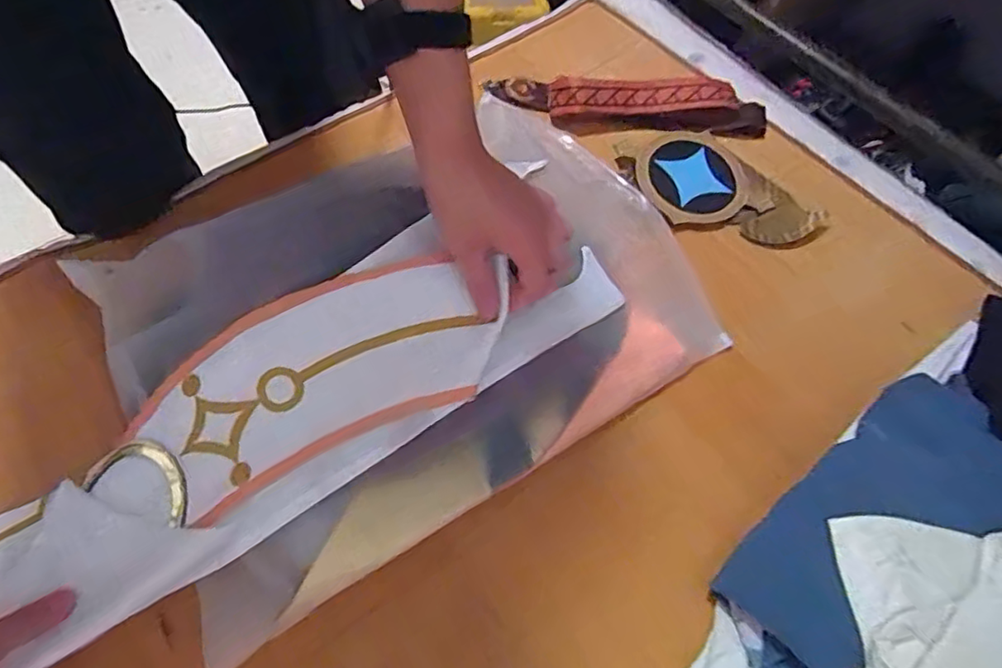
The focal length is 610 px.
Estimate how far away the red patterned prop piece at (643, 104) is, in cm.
67.2
